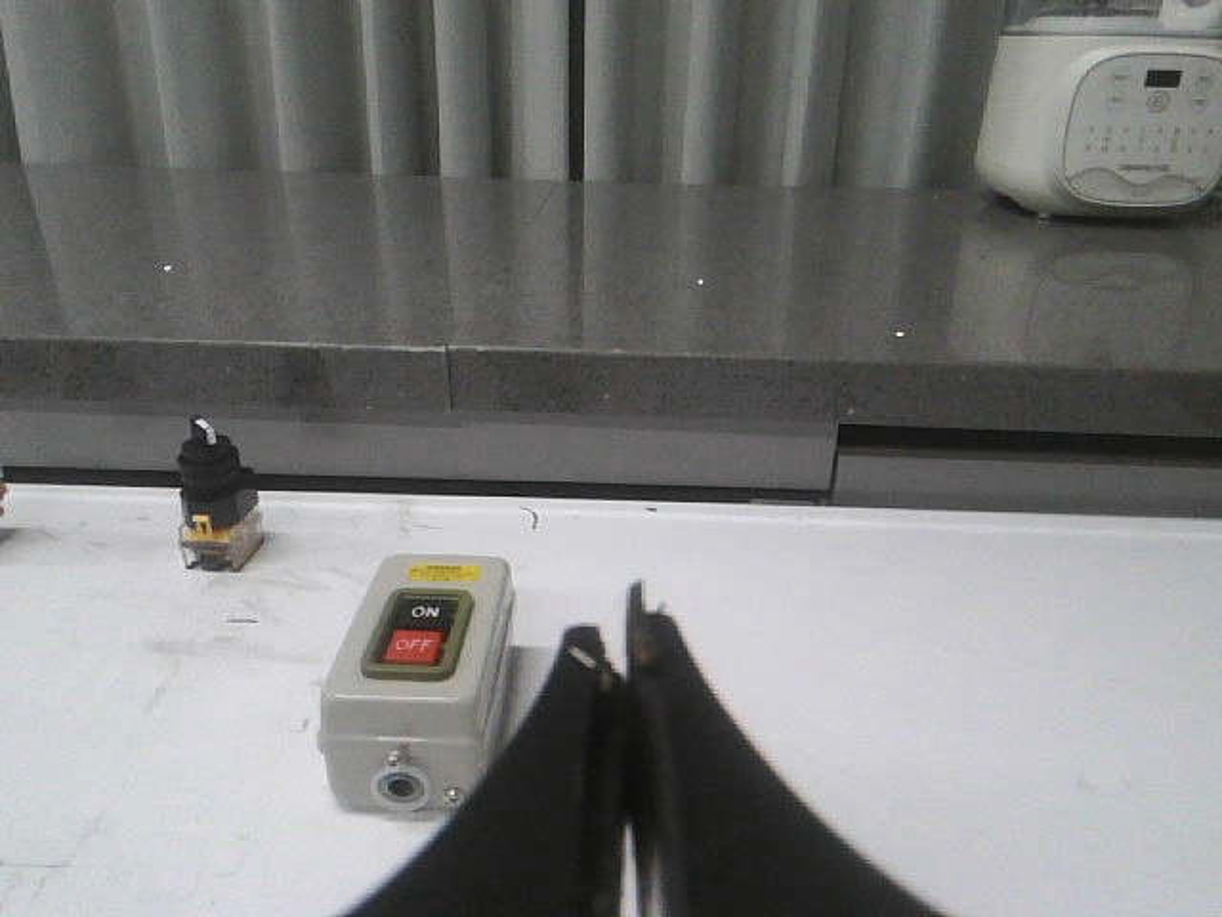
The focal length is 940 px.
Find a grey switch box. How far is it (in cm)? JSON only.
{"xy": [413, 688], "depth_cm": 32.2}
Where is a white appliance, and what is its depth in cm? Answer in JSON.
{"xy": [1100, 125], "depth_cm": 81.3}
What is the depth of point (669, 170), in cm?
110.3
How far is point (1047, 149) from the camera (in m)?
0.84
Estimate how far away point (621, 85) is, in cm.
106.1
